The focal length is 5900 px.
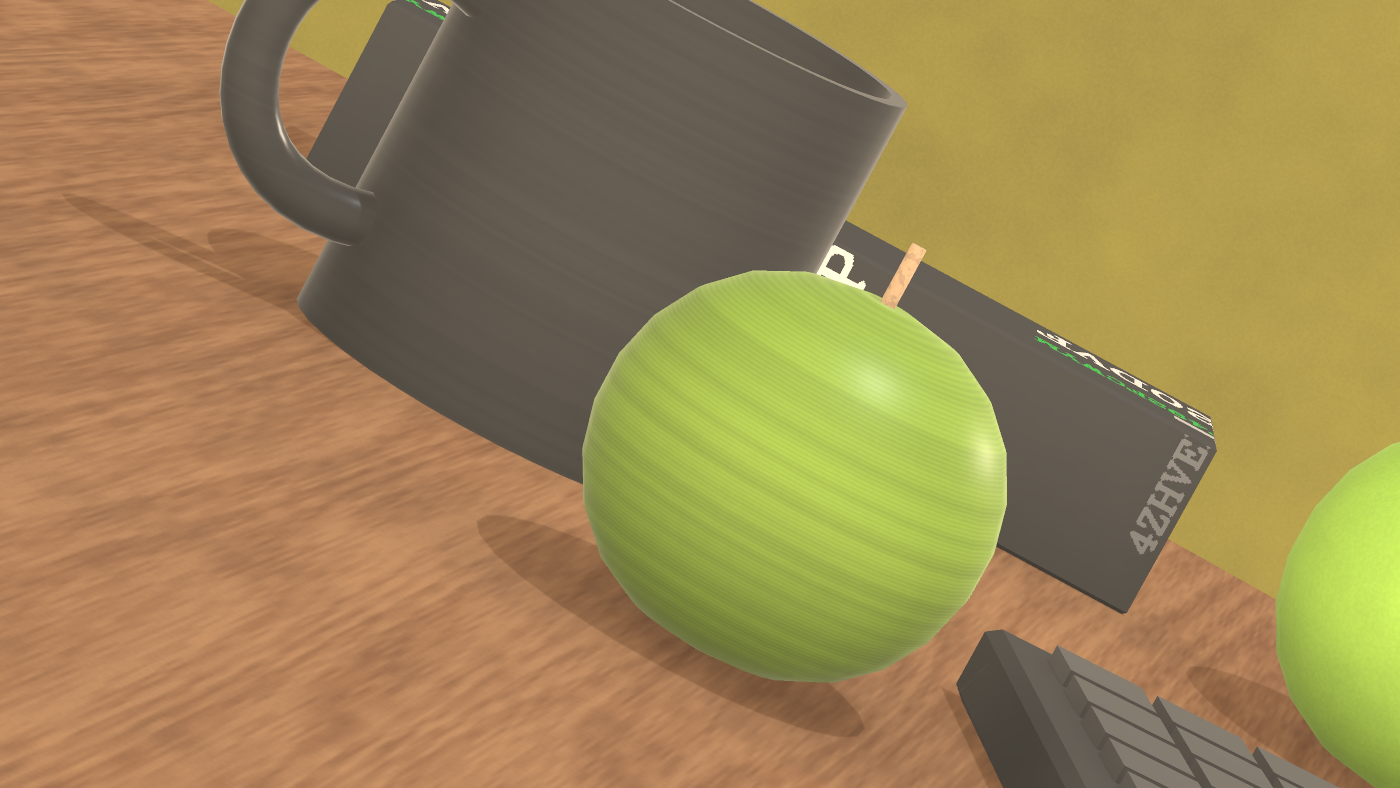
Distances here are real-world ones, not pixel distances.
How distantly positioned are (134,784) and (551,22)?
326 millimetres

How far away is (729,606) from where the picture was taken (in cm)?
88.2

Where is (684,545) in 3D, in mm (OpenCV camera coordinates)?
(-2, 23, 881)

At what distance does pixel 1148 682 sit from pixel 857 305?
0.215m

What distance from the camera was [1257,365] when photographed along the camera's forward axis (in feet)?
5.048

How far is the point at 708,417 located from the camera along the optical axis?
2.882 feet

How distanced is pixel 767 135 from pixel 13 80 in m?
0.170

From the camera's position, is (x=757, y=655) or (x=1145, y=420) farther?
(x=1145, y=420)

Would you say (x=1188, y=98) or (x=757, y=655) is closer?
(x=757, y=655)

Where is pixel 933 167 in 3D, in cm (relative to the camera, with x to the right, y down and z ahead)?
(6.1, -5.9, 155.0)

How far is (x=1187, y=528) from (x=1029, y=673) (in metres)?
0.601

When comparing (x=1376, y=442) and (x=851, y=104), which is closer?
(x=851, y=104)

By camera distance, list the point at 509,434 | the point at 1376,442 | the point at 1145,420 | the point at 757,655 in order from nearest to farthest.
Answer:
the point at 757,655 → the point at 509,434 → the point at 1145,420 → the point at 1376,442

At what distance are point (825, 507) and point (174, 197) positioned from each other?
21.3 cm

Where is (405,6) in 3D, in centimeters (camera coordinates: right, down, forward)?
(-5.7, -7.5, 114.4)

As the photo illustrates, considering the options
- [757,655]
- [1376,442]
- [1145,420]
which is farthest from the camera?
[1376,442]

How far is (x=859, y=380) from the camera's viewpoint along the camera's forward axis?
879 mm

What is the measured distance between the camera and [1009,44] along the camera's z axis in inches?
60.78

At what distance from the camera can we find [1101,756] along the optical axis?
2.991ft

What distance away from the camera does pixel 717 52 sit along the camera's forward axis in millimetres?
971

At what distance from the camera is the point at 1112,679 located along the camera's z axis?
96.4 cm

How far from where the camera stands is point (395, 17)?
1140 millimetres

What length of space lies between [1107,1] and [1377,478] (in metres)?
0.462
